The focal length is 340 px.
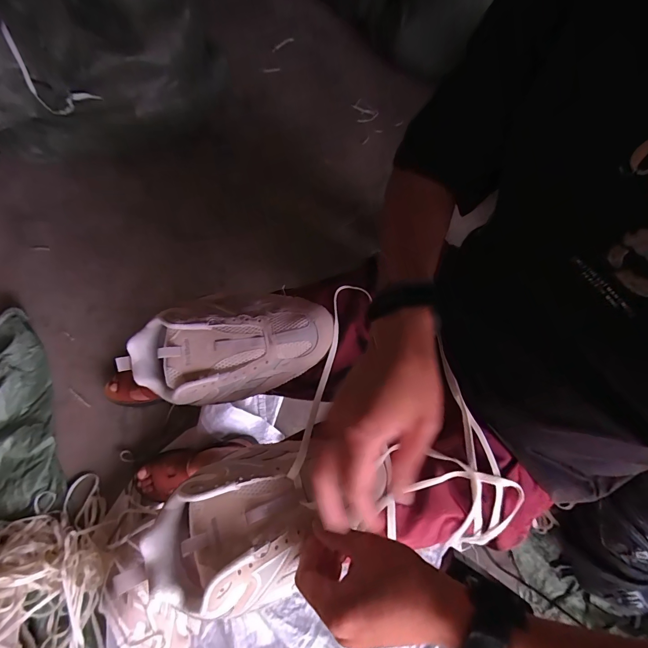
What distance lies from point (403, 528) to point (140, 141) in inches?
47.62

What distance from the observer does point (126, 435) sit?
0.863m

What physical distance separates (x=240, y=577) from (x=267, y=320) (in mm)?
259

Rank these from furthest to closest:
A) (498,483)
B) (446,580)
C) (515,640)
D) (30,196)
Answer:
(30,196), (498,483), (446,580), (515,640)

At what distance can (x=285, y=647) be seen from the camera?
0.711 m

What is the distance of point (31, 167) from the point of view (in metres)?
1.055

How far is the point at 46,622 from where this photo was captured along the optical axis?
698 mm

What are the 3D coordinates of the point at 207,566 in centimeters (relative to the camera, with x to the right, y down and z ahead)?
(-10.5, 21.8, 30.9)

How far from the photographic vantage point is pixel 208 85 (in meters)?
1.111

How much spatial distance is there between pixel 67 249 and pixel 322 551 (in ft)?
3.845

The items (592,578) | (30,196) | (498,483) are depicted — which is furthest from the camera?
(30,196)

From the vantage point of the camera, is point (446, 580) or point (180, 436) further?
point (180, 436)

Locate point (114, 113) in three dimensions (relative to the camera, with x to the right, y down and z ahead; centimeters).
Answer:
(-58.8, -59.0, 96.2)

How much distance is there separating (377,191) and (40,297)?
42.70 inches

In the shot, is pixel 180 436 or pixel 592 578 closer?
pixel 592 578

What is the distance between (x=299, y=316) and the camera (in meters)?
0.431

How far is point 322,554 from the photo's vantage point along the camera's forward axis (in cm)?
31.6

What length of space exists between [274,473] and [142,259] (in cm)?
101.6

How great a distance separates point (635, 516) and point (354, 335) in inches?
25.73

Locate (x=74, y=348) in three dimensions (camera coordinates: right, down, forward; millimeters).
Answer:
(-672, 66, 923)

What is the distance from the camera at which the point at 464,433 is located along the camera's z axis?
1.258 ft

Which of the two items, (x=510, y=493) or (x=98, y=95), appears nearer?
(x=510, y=493)

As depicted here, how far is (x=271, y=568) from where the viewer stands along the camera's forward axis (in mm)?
319
